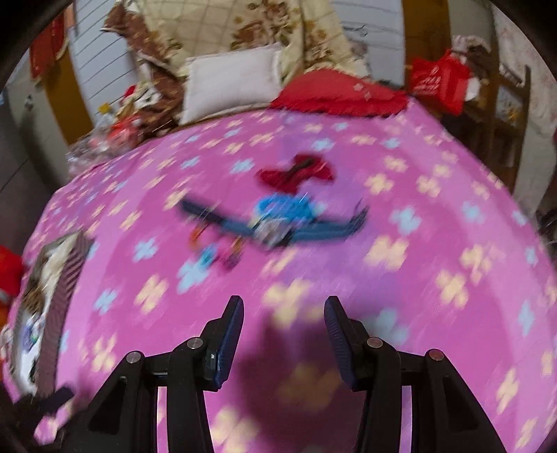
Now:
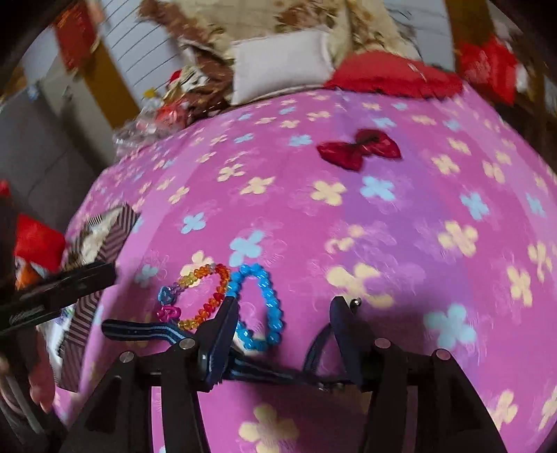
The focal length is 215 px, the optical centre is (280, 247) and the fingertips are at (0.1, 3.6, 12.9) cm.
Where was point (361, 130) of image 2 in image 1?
[300, 153]
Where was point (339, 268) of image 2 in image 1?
[278, 284]
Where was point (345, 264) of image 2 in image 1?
[284, 280]
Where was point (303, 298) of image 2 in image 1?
[247, 313]
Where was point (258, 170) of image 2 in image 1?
[204, 195]
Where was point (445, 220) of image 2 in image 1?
[377, 235]
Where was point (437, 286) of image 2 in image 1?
[367, 295]
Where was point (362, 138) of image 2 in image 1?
[301, 162]
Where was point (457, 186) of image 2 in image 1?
[390, 203]
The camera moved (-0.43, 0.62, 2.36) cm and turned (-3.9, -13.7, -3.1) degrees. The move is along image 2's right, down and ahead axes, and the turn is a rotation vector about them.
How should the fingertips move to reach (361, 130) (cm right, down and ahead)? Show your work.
Same point in image 1: (300, 153)
Lens distortion: too large to triangulate
Depth by eye ~ 25.6 cm
Right of the camera ~ 11.4 cm
Down from the camera ~ -16.5 cm
From the fingertips = (right, down, depth) - fingertips = (11.4, -16.5, 25.6) - (0.1, 3.6, 12.9) = (11.3, -20.1, 12.7) cm
Between the fingers? no
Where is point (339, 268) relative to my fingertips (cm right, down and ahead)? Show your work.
Same point in image 1: (278, 284)
Lens distortion: too large to triangulate
Depth by eye ~ 16.3 cm
Right of the camera = (x - centre x) * depth / focal length = (339 - 280) * 16.3 / 215 = 4.5 cm
Down from the camera = (y - centre y) * depth / focal length = (268 - 247) * 16.3 / 215 = 1.6 cm
From the fingertips = (right, down, depth) - fingertips = (4.5, 1.6, 16.3) - (0.1, 3.6, 12.9) = (4.4, -2.0, 3.4) cm
Between the fingers? no
